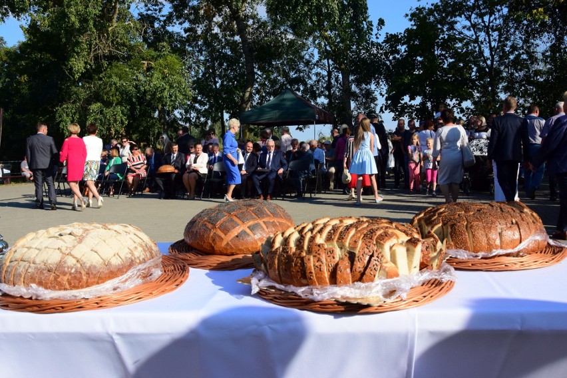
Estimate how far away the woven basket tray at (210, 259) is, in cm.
231.9
